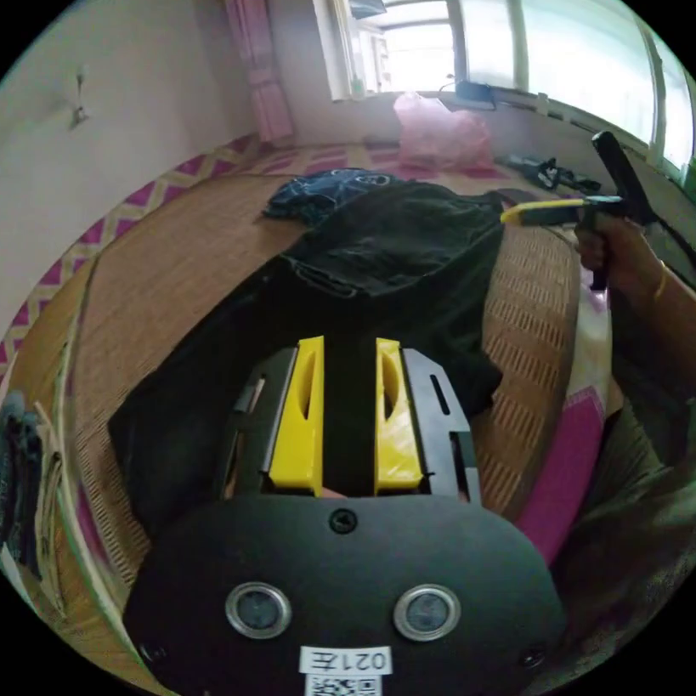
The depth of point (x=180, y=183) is 50.2 inches.
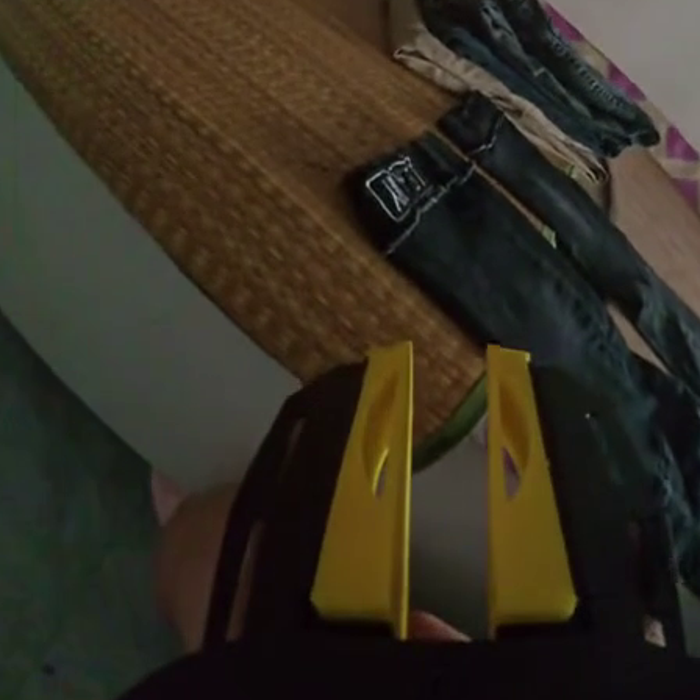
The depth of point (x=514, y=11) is 18.8 inches.
